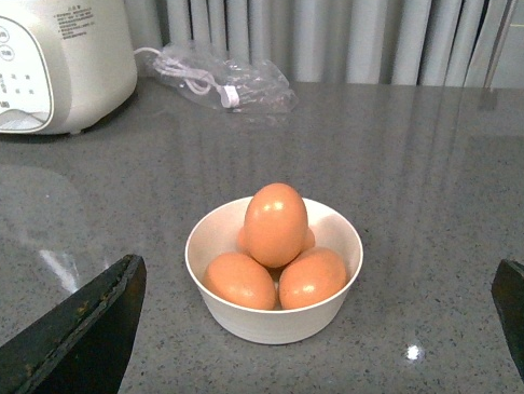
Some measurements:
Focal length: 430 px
Distance the end effector must still advance to draw level with the egg at pixel (x=275, y=223)? No need to be exact. Tell me briefly.
The egg at pixel (x=275, y=223): 148 millimetres.
How far in the gripper's pointing direction does the round white bowl at pixel (x=274, y=315) lie beyond the fingertips? No need to be exact. Tell me briefly.
The round white bowl at pixel (x=274, y=315) is 97 millimetres ahead.
By how much, and which way, is the egg at pixel (x=275, y=223) off to the side of the gripper? No need to be exact. Tell me briefly.
10 millimetres to the left, roughly.
which direction should the robot hand go, and how much, to face the round white bowl at pixel (x=274, y=315) straight on
No need to be exact. Reply in plain English.
Needs 10 millimetres to the left and 123 millimetres down to point at the round white bowl at pixel (x=274, y=315).
